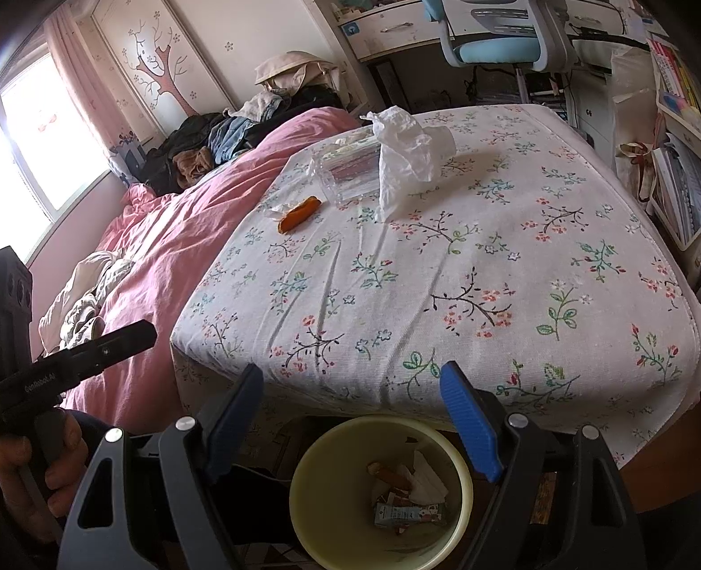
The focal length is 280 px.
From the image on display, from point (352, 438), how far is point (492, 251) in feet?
0.939

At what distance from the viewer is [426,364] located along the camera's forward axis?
14.0cm

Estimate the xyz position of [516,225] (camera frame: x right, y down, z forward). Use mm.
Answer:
(127, -47, 180)

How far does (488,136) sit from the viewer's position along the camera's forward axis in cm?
30.2

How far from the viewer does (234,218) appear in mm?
420

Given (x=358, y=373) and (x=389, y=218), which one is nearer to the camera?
(x=358, y=373)

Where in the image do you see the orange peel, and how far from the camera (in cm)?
[298,214], 31.8 cm

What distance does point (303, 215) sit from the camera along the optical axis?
0.320 meters

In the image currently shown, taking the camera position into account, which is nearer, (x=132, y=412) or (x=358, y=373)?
(x=358, y=373)

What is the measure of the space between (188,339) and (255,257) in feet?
0.405

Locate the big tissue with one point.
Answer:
[405, 153]

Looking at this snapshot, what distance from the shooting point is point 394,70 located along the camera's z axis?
3.974 ft

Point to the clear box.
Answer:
(346, 175)

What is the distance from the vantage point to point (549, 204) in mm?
175

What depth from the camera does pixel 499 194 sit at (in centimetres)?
21.4

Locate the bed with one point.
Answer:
[485,274]

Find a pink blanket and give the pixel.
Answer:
[172,238]

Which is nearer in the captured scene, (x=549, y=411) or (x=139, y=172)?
(x=549, y=411)

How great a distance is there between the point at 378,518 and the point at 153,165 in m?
1.678

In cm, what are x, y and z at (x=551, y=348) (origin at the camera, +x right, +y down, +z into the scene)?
(10.4, 3.2, 11.1)

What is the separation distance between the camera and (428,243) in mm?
209

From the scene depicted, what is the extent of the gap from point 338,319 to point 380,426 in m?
0.195
